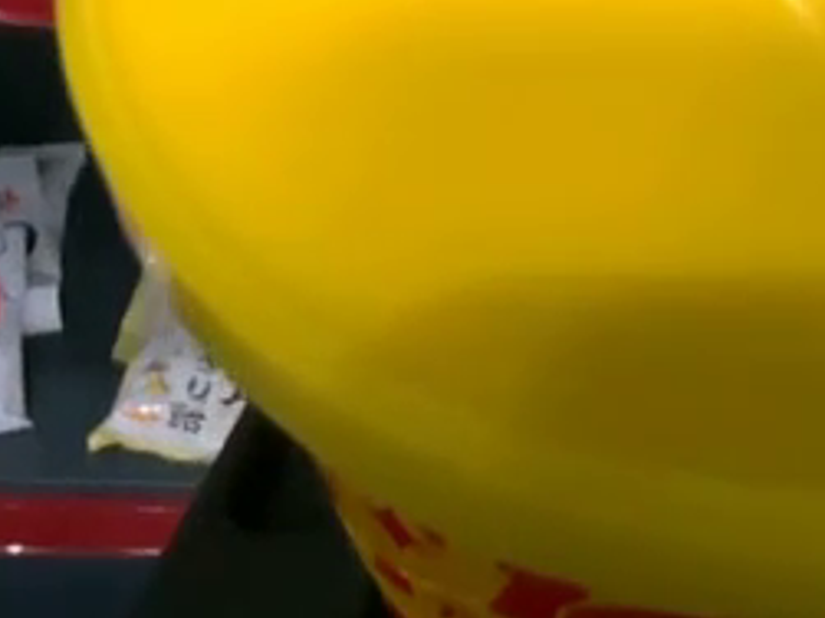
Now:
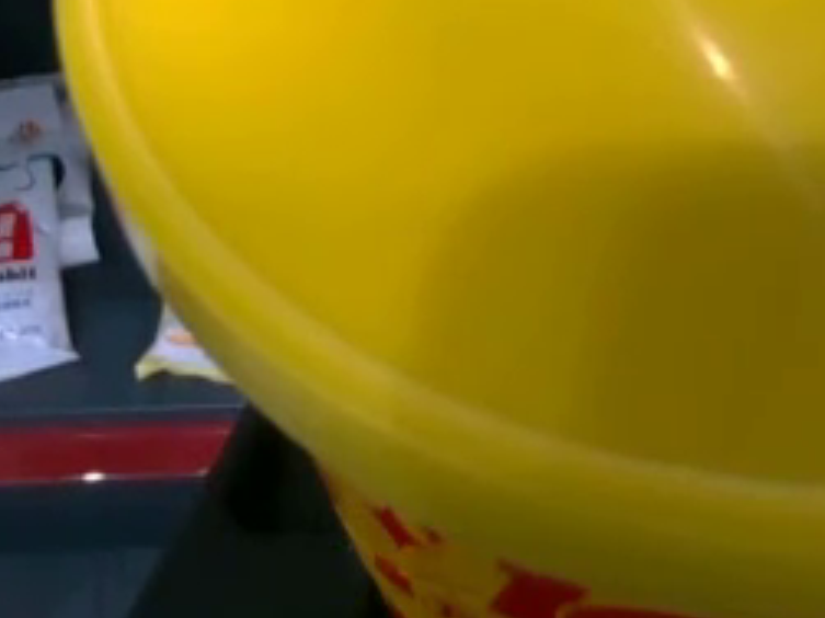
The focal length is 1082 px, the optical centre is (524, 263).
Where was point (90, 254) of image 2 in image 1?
[53, 324]
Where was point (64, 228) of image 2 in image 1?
[30, 296]
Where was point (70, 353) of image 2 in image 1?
[23, 420]
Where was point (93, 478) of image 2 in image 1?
[24, 551]
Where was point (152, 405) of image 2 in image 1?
[97, 479]
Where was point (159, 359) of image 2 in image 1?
[113, 433]
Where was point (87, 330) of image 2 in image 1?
[41, 399]
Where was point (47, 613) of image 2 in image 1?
out of view
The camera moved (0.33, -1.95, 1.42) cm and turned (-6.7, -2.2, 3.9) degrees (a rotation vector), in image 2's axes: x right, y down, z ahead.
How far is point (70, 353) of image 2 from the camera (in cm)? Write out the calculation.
Same point in image 1: (23, 420)
Lens distortion: small
With the camera's turn undone = (23, 420) rotated by (6.7, 2.2, -3.9) degrees = (85, 322)
Disparity in y = 322 - 353 = -31 px
Pixels from centre = 322 - 263 = 59 px
Depth = (focal length × move down - pixels from centre × move ahead) / disparity = (1082 × (-1.95) - 59 × 1.42) / (-31) = (-2109.9 - 83.78) / (-31) = -2193.68 / (-31) = 70.8 cm
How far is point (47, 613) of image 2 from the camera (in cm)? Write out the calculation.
Same point in image 1: out of view, so can't triangulate
Estimated depth ≈ 100.9 cm
